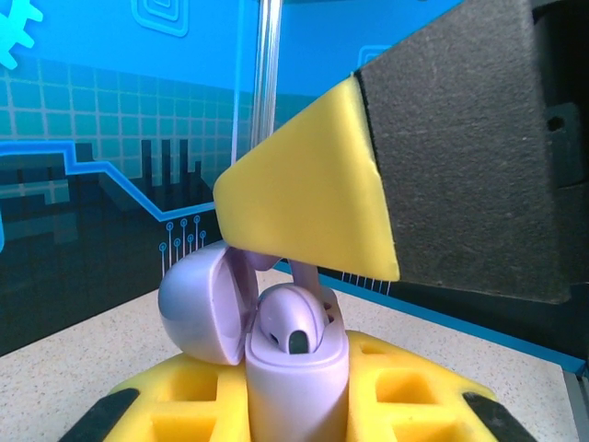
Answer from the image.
[INFO] foreground pick, the surface at (169,227) vs the surface at (363,98): The surface at (363,98)
[INFO] the surface at (378,168) camera distance: 2.2 in
[INFO] depth to the surface at (41,205): 19.9 in
